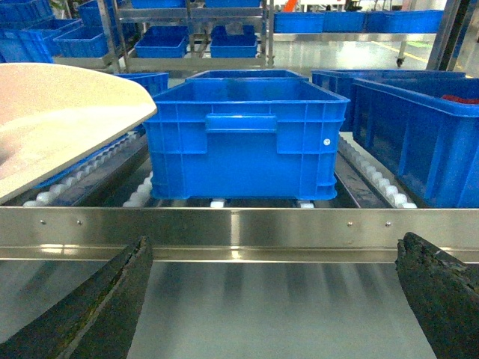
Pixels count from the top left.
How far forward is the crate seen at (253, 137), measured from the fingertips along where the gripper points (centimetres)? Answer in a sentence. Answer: The along-axis distance from the fingertips to the crate seen at (253, 137) works out to 36.4 cm.
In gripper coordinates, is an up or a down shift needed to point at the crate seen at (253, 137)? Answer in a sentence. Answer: To aim directly at the crate seen at (253, 137), the end effector must shift, in its own frame, down.
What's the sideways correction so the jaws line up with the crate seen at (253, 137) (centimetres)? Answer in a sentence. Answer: Relative to the jaws, the side-to-side position of the crate seen at (253, 137) is 0.1 cm left.
